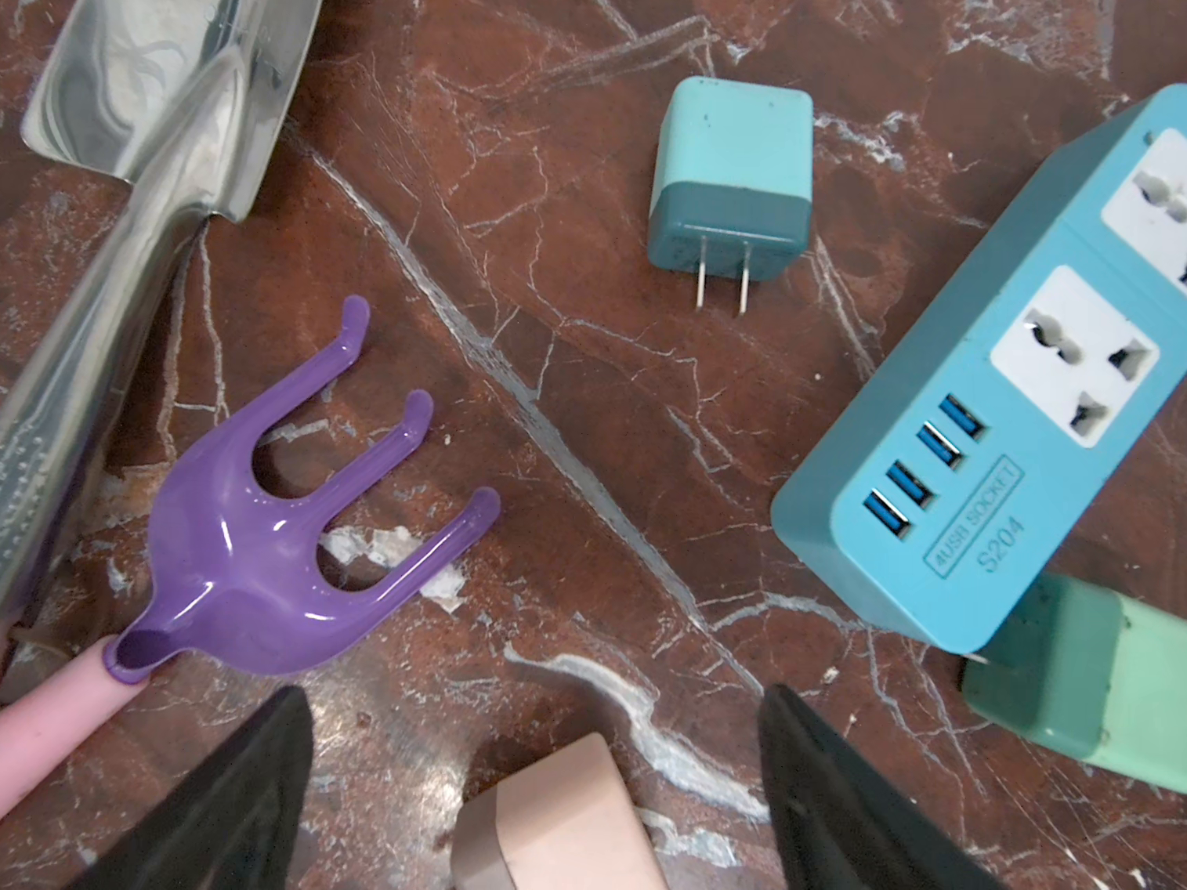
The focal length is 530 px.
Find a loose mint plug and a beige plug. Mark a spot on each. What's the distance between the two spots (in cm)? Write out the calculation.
Loose mint plug: pixel (1103, 699), depth ≈ 13.2 cm
Beige plug: pixel (553, 820), depth ≈ 12.8 cm
Offset in the image plane ≈ 14.0 cm
Depth offset = 13.2 − 12.8 = 0.4 cm
Distance = √(offset in the image plane² + depth offset²) = √(14.0² + 0.4²) = 14.0 cm
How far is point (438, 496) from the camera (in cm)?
16.1
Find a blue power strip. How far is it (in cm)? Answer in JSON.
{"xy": [1005, 405], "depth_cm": 13.5}
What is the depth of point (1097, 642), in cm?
13.3
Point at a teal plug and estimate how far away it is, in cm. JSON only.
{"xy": [729, 178], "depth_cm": 14.4}
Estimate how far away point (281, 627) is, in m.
0.15
